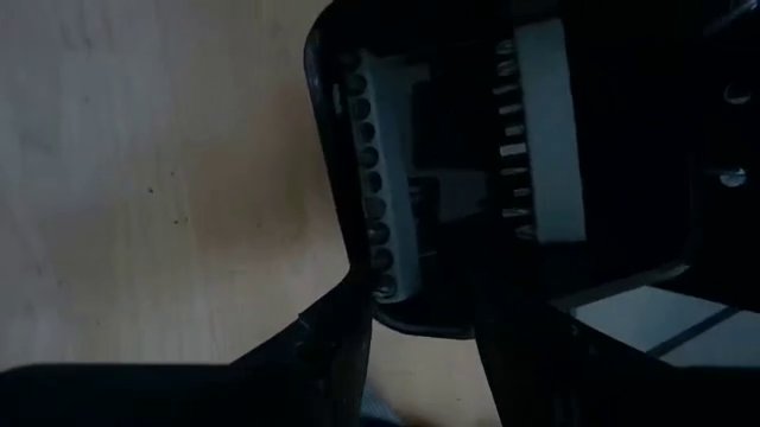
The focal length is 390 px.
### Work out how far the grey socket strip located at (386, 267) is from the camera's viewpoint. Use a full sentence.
The depth of the grey socket strip located at (386, 267) is 11.1 cm.

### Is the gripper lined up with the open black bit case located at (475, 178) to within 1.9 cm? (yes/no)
no

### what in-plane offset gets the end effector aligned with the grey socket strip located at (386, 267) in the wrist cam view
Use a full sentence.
The gripper is lined up with the grey socket strip located at (386, 267) once it moves 0.9 cm to the left and 0.3 cm up.

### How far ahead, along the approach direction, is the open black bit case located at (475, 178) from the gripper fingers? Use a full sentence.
In the pointing direction, the distance still to close between the jaws and the open black bit case located at (475, 178) is 4.1 cm.

